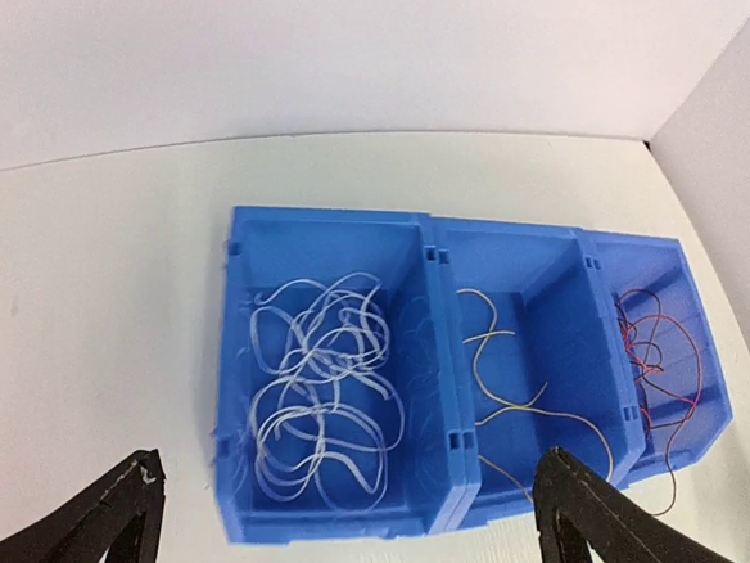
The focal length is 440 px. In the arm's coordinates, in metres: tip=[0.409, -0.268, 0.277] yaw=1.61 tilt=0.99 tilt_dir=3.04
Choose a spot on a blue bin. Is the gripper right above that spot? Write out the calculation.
Blue bin: at (278, 246)
Spot straight below the gripper: (281, 487)
Offset right in the picture ~ -0.018 m
Offset up in the picture ~ 0.182 m
Picture right, in the arm's axes = (cos(yaw), sin(yaw)) = (cos(1.61), sin(1.61)) = (-0.039, 0.999)
Picture up, in the arm's axes = (-sin(yaw), cos(yaw)) = (-0.999, -0.039)
Move = offset right * picture right + offset up * picture up = -0.018 * (-0.039, 0.999) + 0.182 * (-0.999, -0.039) = (-0.181, -0.025) m
Target = tip + move = (0.409, -0.268) + (-0.181, -0.025) = (0.228, -0.293) m
Length of the move = sqrt((-0.181)**2 + (-0.025)**2) = 0.183 m
Lined up (within 0.02 m)? 0.183 >= 0.02, so no
